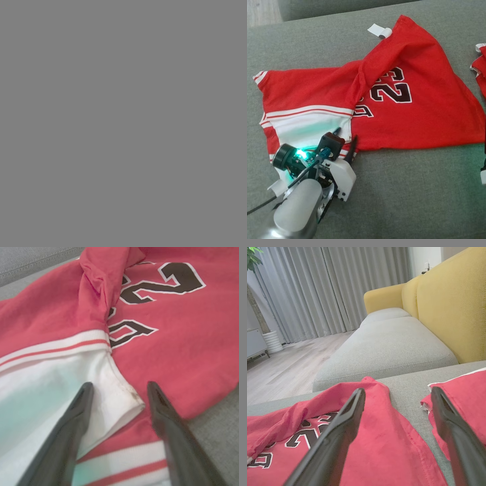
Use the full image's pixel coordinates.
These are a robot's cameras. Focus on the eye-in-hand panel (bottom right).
Which is closer: the spot at pixel (461, 338), the spot at pixel (270, 312)?
The spot at pixel (461, 338)
Could you estimate how far the spot at pixel (447, 368) is from the camera?
About 0.397 metres
The spot at pixel (367, 367) to the spot at pixel (469, 440), how far?
About 0.536 metres
how far away is the spot at pixel (367, 367) from the camera in this shot
About 0.594 metres
What distance is the spot at pixel (346, 320) from the camera at?
About 3.642 metres
